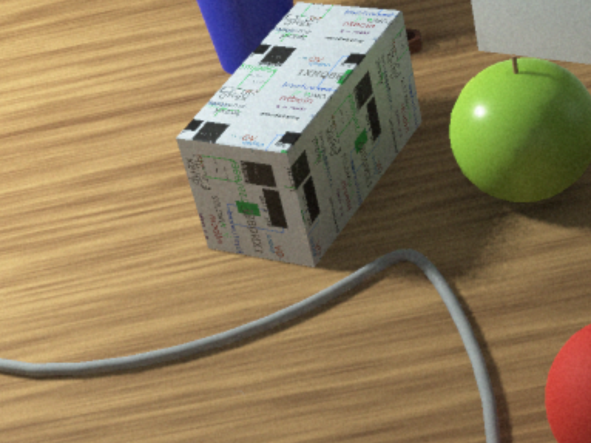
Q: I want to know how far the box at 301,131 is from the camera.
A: Roughly 788 millimeters from the viewpoint.
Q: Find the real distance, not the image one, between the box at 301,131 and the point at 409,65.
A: Around 118 millimeters.
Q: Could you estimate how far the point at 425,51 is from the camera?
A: The depth is 966 millimeters.
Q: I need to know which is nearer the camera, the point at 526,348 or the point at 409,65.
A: It looks like the point at 526,348 is nearer.
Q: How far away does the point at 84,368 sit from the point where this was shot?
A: Depth: 783 millimeters.
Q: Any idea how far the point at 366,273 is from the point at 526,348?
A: approx 98 millimeters
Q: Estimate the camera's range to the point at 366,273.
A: Its depth is about 799 millimeters.
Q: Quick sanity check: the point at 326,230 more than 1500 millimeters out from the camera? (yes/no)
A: No
